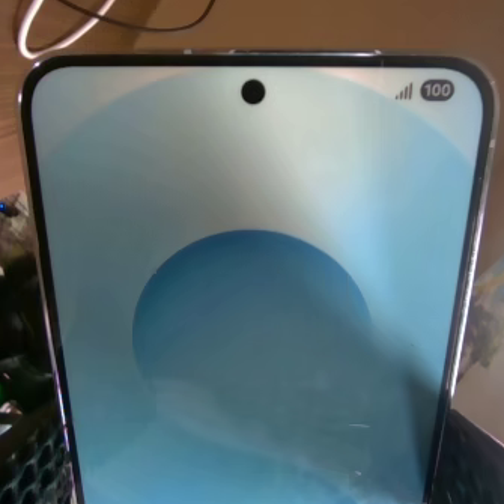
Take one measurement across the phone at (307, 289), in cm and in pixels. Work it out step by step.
Actual span: about 7.3 cm
Opposite edges: (42, 289), (468, 289)
Apparent span = 468 - 42 = 426 px
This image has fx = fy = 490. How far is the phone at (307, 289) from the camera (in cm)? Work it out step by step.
Depth = focal length * actual span / apparent span = 490 * 7.3 / 426 = 8.4 cm
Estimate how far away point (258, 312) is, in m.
0.085
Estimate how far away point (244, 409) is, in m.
0.091
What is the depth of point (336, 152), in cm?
7.5
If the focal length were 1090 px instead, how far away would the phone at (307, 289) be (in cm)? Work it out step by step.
Depth = focal length * actual span / apparent span = 1090 * 7.3 / 426 = 18.7 cm
